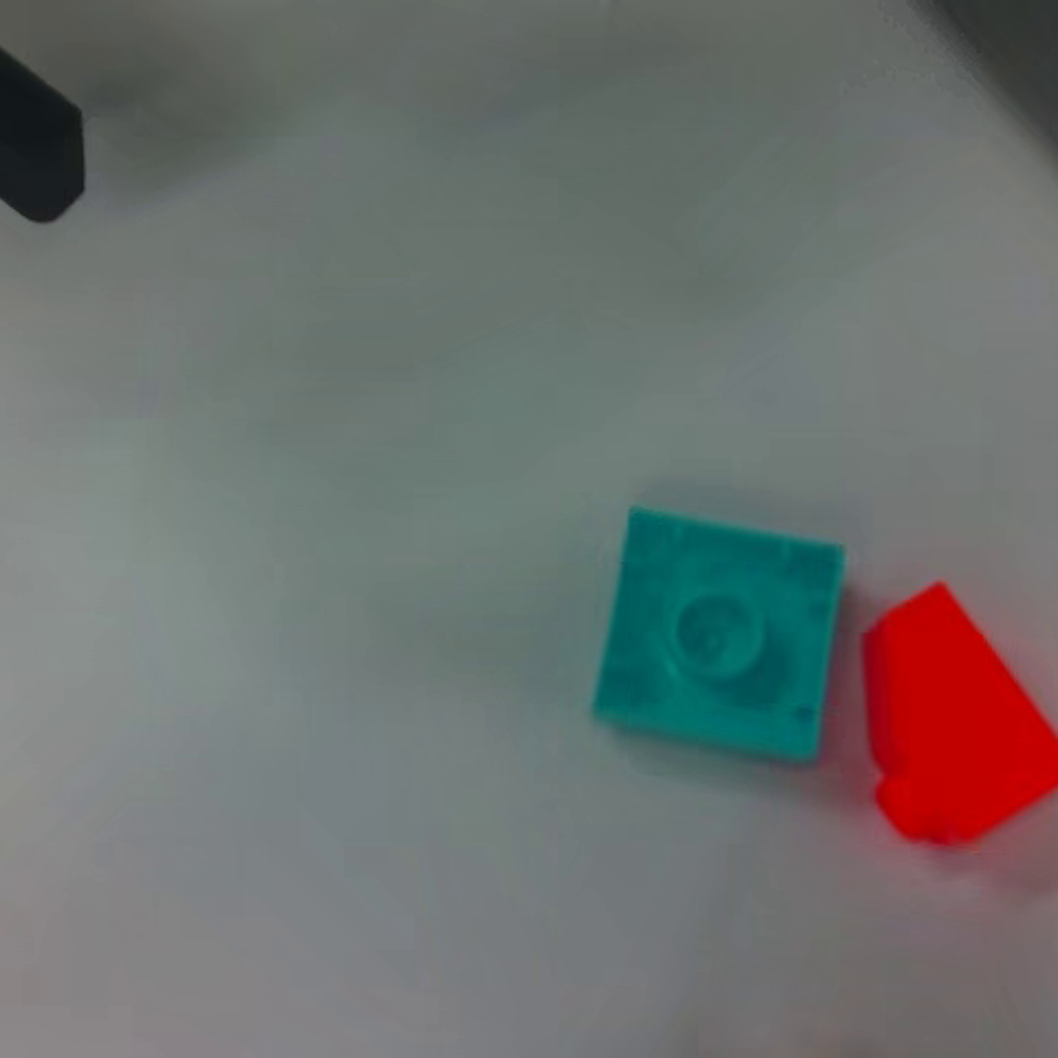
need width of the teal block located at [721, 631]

Around 3.3 centimetres, I'd say.

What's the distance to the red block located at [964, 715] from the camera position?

19.0 centimetres.

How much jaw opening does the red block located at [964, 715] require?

2.3 centimetres, roughly.

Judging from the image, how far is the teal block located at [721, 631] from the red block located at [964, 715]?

They're about 3.5 centimetres apart.

